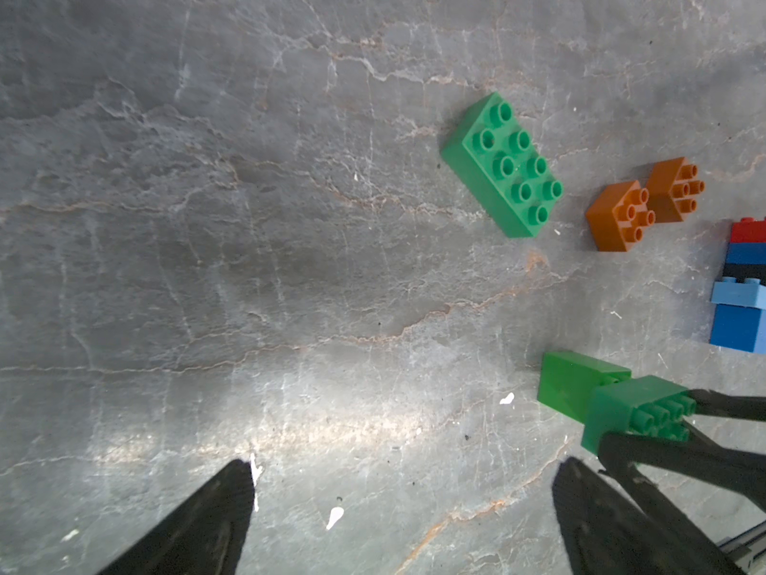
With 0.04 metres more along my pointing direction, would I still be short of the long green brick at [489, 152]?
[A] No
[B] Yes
B
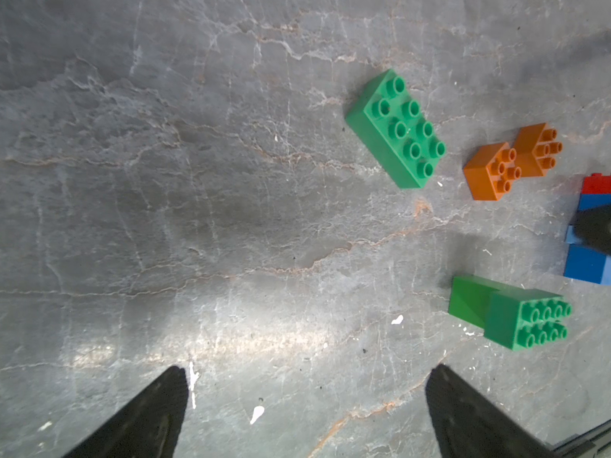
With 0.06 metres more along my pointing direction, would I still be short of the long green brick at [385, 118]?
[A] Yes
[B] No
A
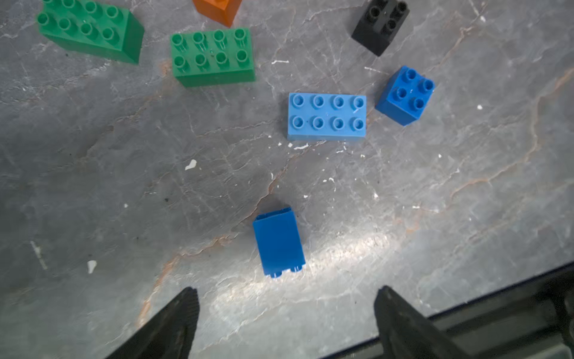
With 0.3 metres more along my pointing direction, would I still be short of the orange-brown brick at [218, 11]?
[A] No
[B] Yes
A
